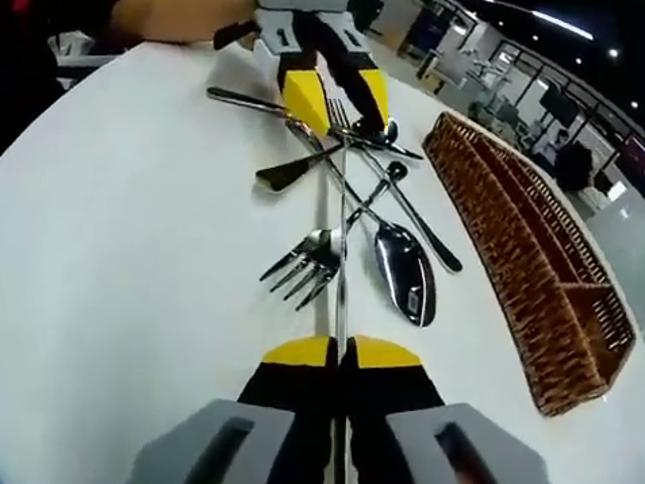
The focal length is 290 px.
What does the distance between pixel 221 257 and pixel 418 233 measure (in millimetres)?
149

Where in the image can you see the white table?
[95,299]

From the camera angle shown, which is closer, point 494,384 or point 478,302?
point 494,384

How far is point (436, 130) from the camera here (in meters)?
0.31

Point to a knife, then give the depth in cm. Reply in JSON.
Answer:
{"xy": [340, 260], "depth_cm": 16.1}

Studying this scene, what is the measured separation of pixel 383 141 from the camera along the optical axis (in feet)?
0.87

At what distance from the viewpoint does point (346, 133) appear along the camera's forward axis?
0.843 feet

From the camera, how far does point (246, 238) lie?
0.514 ft

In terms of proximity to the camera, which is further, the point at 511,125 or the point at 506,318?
the point at 511,125

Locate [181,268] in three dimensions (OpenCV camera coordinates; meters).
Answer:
(-0.070, 0.015, 0.130)

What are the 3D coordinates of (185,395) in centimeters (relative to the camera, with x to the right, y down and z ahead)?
(-5.7, 6.5, 9.6)

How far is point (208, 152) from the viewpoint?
181 millimetres

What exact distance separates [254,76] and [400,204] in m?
0.22

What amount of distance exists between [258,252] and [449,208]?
0.647 feet

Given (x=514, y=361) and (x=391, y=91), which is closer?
(x=514, y=361)

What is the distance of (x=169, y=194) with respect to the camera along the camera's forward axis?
0.15 metres

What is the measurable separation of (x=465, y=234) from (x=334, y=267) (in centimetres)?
15.5

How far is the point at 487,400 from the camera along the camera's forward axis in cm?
14.5

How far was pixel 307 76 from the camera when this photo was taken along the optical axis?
6.88 inches
